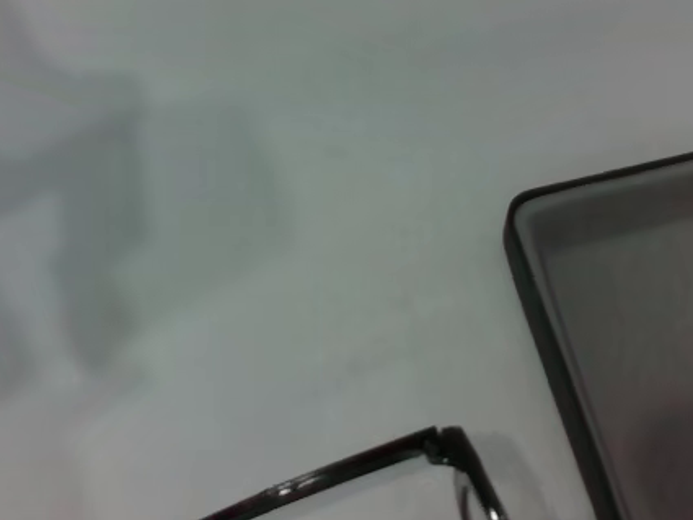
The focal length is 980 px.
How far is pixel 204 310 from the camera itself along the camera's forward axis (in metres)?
0.234

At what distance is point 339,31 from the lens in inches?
10.38

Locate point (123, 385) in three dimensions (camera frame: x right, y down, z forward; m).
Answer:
(-0.052, 0.029, 0.227)

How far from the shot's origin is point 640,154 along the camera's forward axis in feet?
0.822

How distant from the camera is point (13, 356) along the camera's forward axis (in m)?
0.230

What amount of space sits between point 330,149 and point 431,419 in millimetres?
73

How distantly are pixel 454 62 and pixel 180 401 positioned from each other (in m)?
0.113

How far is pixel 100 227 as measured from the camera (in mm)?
242

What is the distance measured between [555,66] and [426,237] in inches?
2.35

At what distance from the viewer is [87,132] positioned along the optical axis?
0.828 feet

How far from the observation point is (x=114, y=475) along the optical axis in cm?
22.0

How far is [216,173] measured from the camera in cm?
24.8

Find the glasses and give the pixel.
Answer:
(307,488)

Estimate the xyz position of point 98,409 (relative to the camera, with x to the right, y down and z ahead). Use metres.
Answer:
(-0.057, 0.035, 0.225)
